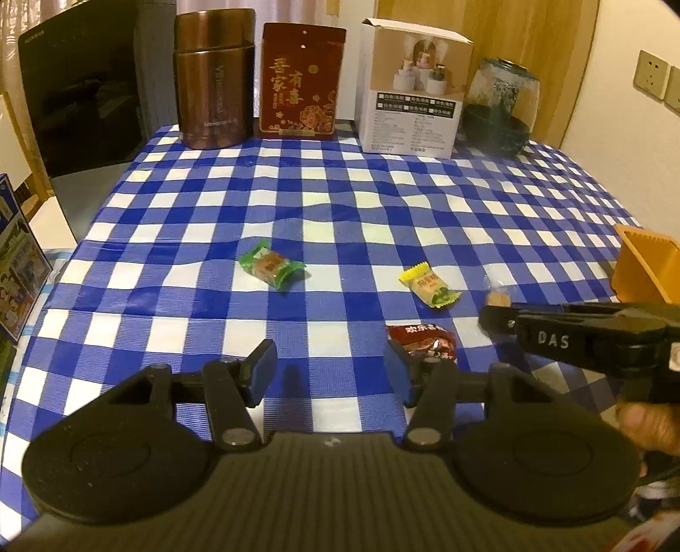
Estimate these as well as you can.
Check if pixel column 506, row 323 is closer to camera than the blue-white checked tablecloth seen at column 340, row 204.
yes
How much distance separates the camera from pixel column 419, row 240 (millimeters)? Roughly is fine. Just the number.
290
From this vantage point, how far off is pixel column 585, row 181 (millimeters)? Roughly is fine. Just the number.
472
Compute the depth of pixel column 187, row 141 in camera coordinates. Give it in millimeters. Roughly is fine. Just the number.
385
